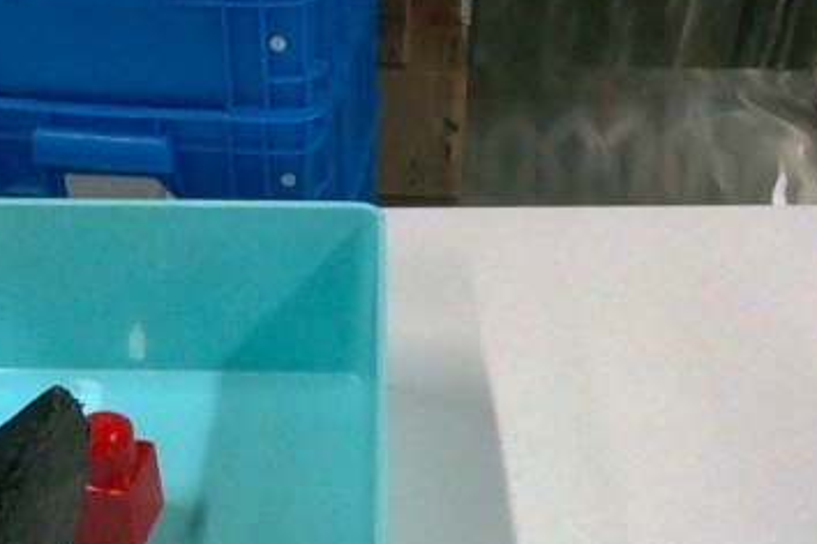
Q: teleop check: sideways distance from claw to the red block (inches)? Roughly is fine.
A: Estimate: 4 inches left.
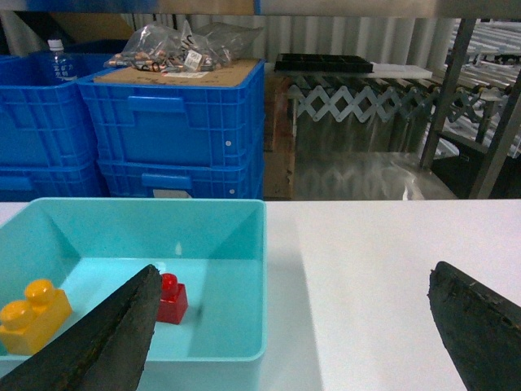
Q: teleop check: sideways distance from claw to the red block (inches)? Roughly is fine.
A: Estimate: 4 inches left.
